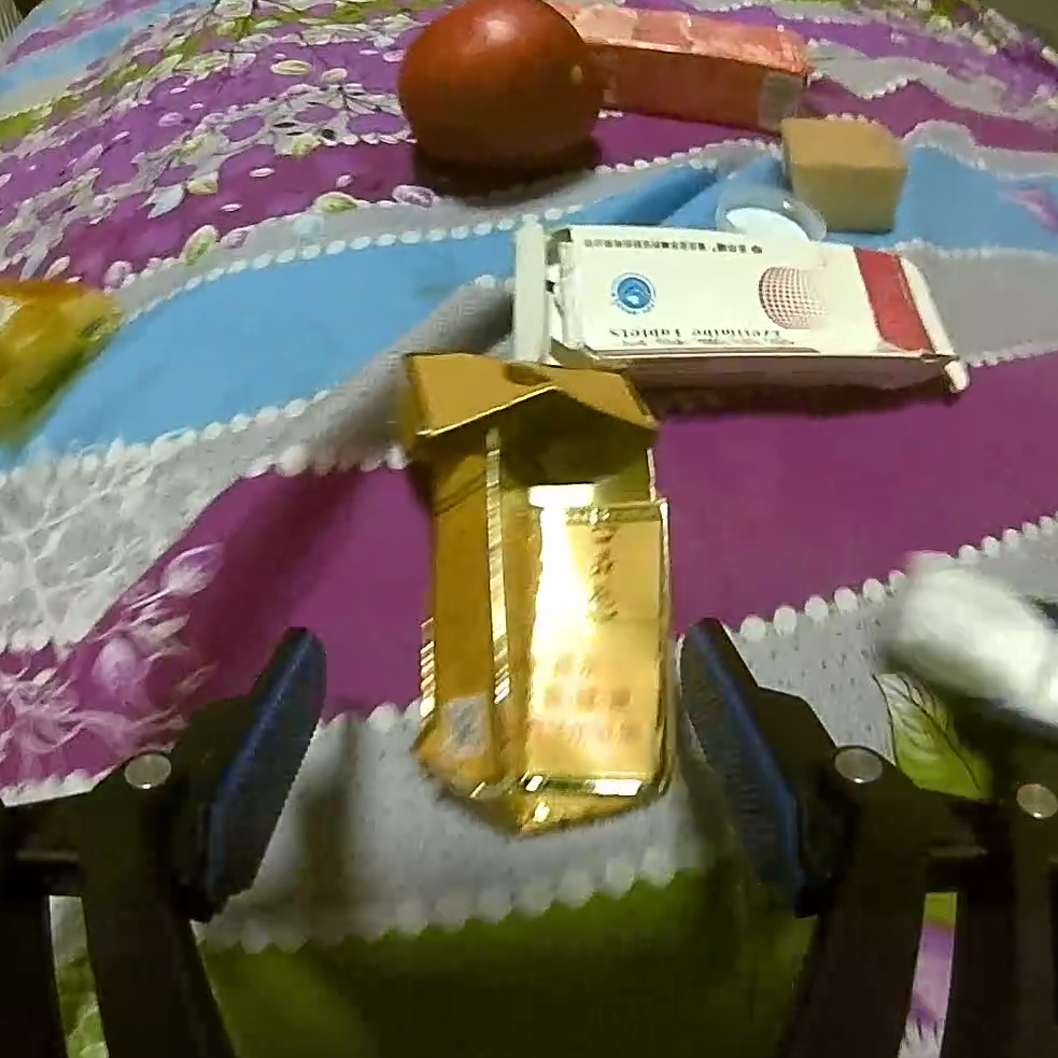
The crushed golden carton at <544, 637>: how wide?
0.047 metres.
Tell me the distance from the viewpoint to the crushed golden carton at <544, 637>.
0.124 metres.
